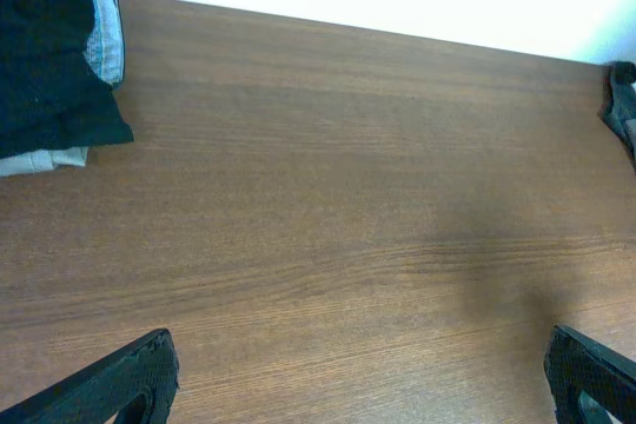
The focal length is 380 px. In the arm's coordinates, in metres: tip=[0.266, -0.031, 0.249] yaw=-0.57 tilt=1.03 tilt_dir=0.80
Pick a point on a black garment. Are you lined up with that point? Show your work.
Black garment: pixel (52, 111)
Going straight down, the gripper lands at: (259, 413)
Gap right in the picture ≈ -0.207 m
Gap up in the picture ≈ 0.215 m
Picture right, in the arm's axes = (cos(yaw), sin(yaw)) = (cos(-0.57), sin(-0.57)) = (0.842, -0.540)
Picture up, in the arm's axes = (-sin(yaw), cos(yaw)) = (0.540, 0.842)
Move = gap right · picture right + gap up · picture up = -0.207 · (0.842, -0.540) + 0.215 · (0.540, 0.842) = (-0.058, 0.293) m
Goal = tip + move = (0.266, -0.031) + (-0.058, 0.293) = (0.208, 0.262) m
Distance to move = √((-0.058)² + 0.293²) = 0.299 m
Lined up (within 0.02 m)? 0.299 ≥ 0.02, so no
